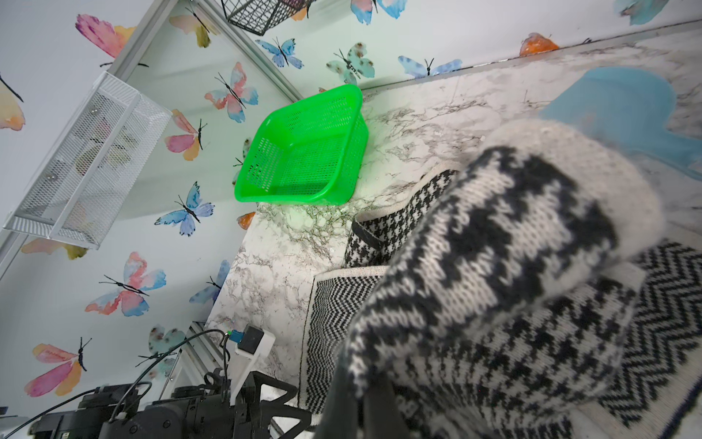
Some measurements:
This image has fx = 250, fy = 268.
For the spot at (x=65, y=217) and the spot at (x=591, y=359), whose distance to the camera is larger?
spot at (x=65, y=217)

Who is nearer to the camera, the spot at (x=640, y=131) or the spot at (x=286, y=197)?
spot at (x=640, y=131)

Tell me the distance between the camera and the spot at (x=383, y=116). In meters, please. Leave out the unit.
0.582

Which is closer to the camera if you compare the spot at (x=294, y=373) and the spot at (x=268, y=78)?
spot at (x=294, y=373)

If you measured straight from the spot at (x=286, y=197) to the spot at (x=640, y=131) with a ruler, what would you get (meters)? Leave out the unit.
0.535

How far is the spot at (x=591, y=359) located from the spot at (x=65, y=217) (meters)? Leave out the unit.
0.636

